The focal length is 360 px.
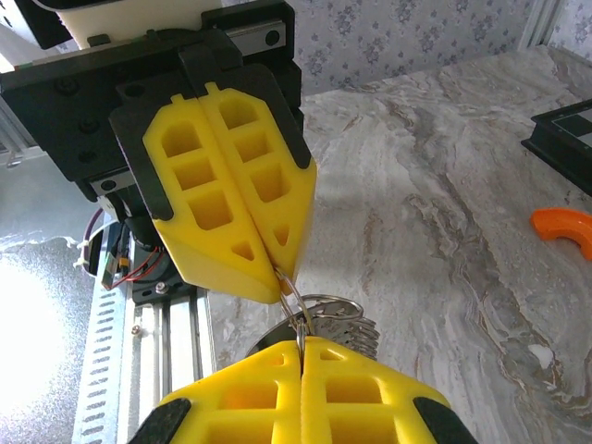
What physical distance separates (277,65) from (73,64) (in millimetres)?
77

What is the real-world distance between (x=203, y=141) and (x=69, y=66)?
0.156ft

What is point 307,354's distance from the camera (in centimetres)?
8.2

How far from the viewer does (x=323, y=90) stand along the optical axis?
2.374 feet

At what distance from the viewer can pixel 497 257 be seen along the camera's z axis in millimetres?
394

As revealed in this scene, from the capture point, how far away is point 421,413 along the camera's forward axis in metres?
0.059

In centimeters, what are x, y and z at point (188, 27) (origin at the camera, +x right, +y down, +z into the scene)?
(-4.1, -7.3, 13.3)

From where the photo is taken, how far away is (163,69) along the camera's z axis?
12.0cm

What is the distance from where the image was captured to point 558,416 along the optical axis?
0.289 m

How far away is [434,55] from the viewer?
2.406ft

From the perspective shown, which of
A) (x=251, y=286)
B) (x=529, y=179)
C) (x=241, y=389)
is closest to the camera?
(x=241, y=389)

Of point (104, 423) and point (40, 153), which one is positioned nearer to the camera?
point (104, 423)

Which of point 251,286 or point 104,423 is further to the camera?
point 104,423

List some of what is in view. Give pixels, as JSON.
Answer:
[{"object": "keyring", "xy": [293, 301]}]

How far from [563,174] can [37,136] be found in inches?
21.79

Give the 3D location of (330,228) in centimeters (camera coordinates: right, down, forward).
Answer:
(4.1, 0.8, 44.4)

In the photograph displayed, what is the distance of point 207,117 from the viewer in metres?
0.109

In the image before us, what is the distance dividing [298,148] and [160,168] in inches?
1.61
